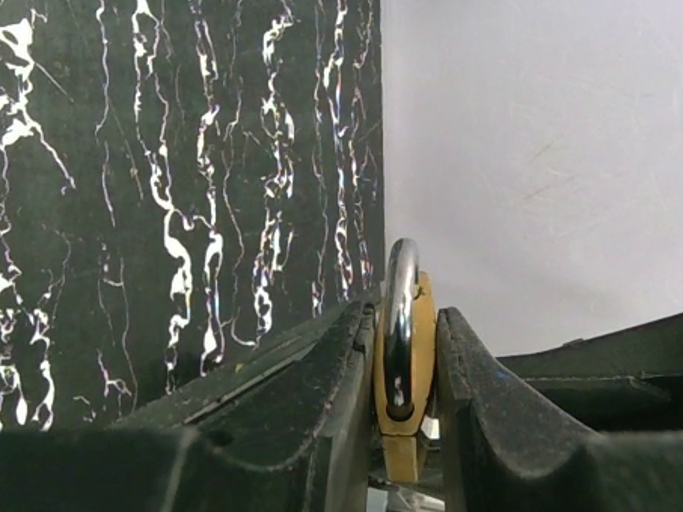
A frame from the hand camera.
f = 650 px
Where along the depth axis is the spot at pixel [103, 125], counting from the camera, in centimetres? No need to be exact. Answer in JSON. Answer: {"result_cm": 42}
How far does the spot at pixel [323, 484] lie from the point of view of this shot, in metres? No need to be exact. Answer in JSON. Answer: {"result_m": 0.06}
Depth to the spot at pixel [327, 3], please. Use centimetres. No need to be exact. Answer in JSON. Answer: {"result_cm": 66}
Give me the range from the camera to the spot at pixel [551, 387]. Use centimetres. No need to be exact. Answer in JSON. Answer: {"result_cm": 16}
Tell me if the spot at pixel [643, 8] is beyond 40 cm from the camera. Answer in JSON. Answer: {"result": true}
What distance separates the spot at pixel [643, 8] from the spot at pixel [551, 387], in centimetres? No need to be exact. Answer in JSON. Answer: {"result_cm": 65}
